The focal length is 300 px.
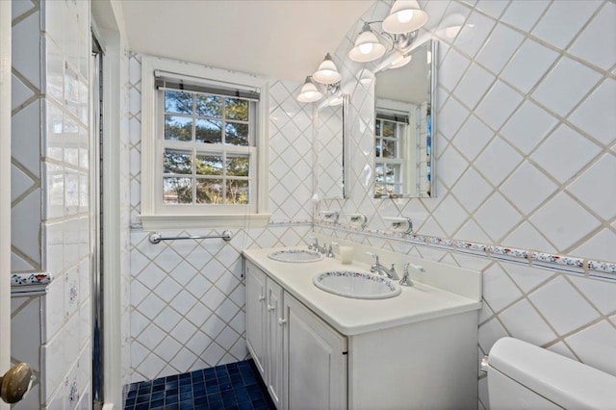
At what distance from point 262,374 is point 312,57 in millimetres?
2197

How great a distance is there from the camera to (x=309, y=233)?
2.55m

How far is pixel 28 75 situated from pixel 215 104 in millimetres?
1836

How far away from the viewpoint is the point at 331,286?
62.3 inches

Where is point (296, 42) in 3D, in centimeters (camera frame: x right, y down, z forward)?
(-8, -111, 205)

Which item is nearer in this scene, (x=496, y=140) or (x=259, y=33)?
(x=496, y=140)

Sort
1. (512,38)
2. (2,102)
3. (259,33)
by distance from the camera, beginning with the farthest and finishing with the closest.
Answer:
(259,33) → (512,38) → (2,102)

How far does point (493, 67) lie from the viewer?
3.75 feet

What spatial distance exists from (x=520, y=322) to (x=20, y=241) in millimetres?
1428

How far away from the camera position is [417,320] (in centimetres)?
106

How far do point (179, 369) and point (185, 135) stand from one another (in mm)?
1707

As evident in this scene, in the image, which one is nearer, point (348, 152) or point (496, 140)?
point (496, 140)

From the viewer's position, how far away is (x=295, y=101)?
2.49 meters

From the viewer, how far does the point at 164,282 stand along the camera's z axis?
211 centimetres

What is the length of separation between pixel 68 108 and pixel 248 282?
5.49 feet

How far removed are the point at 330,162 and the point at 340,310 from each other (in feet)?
4.55

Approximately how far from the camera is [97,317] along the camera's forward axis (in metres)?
1.53

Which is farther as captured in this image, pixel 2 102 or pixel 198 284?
pixel 198 284

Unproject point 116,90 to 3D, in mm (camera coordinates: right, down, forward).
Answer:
(-1028, -614, 1611)

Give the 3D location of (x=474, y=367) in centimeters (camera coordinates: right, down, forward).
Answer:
(65, 64, 118)

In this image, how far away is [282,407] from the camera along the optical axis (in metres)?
1.49

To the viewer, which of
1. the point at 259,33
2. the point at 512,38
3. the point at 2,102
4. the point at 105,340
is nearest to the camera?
the point at 2,102

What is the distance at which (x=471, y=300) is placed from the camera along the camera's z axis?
1185 mm
